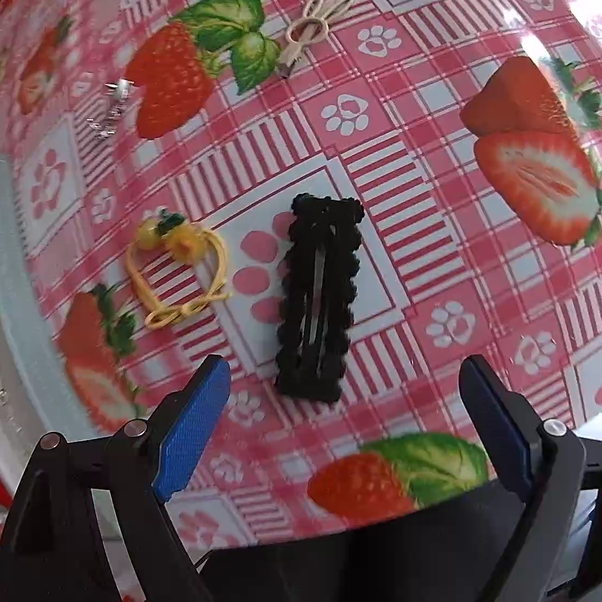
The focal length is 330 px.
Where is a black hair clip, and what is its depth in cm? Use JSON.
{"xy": [323, 232], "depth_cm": 12.2}
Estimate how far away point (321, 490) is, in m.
0.135
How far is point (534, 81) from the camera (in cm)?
11.3
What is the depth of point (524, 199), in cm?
11.8
